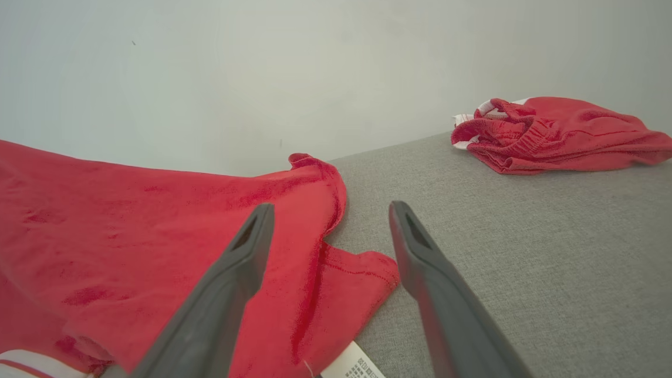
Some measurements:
For this image, is pixel <460, 50> less than 30cm away from the camera? (Y/N) N.
For this image, is pixel <503, 19> less than 100cm away from the camera? (Y/N) Y.
For this image, is pixel <140, 65> less than 100cm away from the camera? (Y/N) Y.
For this image, is pixel <224, 223> less than 40cm away from the camera? (Y/N) Y.
For this image, is pixel <505, 74> less than 100cm away from the camera? (Y/N) Y.
For this image, is pixel <569, 6> less than 37cm away from the camera? (Y/N) N.
